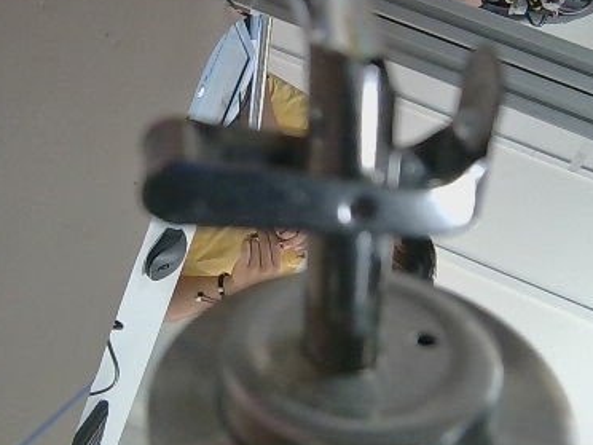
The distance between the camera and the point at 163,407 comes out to 15.0 centimeters.
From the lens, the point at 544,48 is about 55.0 centimeters away.
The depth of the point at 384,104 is 12.9 centimeters.
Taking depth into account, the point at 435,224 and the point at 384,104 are 2.4 centimeters apart.
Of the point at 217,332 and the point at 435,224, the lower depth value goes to the point at 435,224.
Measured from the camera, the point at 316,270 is 13.9 centimeters away.
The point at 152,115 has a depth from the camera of 54.4 centimeters.
